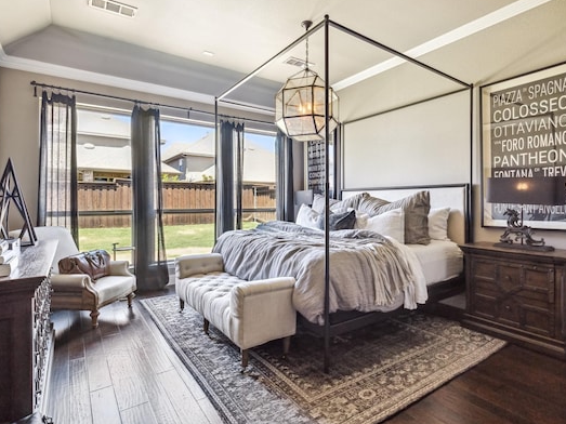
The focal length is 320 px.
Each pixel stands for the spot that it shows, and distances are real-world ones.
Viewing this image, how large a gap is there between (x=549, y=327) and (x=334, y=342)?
173 centimetres

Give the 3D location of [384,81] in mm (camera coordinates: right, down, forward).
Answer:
(1462, -1870, 4583)

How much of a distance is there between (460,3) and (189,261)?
376 cm

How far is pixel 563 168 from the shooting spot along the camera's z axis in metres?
2.85

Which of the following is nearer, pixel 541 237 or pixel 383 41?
pixel 541 237

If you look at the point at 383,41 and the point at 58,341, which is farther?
the point at 383,41

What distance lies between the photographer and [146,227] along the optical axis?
176 inches

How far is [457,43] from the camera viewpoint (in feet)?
12.1

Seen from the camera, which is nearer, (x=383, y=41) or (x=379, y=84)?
(x=383, y=41)

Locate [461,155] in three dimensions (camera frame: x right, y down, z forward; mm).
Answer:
(2059, -652, 3658)

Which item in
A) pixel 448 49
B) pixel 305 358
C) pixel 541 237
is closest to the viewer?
pixel 305 358

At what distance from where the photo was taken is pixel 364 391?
6.71 ft

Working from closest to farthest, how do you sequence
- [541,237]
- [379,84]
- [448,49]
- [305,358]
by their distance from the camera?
[305,358]
[541,237]
[448,49]
[379,84]

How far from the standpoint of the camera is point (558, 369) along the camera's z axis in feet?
7.58

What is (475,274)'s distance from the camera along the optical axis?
9.96 feet

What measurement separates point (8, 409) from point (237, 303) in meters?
1.24

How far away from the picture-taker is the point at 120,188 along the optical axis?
179 inches

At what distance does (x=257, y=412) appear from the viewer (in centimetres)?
184

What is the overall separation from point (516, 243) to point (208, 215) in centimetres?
415

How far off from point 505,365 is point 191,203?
4.38 m

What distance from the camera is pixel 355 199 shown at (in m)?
4.30

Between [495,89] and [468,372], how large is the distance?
112 inches

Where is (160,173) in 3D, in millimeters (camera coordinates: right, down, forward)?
(-1740, -542, 4561)
